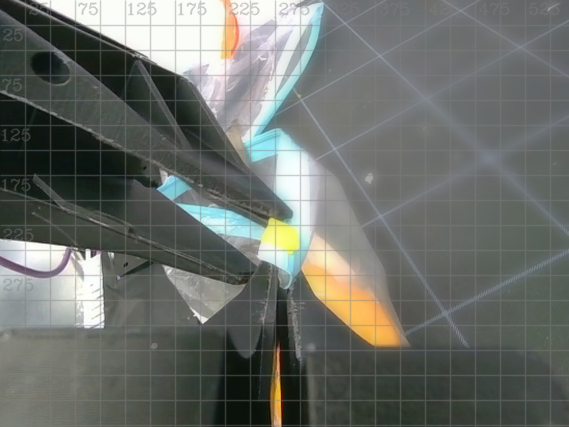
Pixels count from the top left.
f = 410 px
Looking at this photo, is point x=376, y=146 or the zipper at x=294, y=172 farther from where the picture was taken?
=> point x=376, y=146
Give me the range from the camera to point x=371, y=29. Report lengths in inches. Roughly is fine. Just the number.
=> 21
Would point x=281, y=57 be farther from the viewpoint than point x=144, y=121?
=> Yep
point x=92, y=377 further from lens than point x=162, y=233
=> Nope
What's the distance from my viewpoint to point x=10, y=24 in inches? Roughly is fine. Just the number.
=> 4
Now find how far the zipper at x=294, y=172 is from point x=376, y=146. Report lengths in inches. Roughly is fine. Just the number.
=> 11
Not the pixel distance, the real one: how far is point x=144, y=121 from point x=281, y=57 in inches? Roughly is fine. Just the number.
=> 16
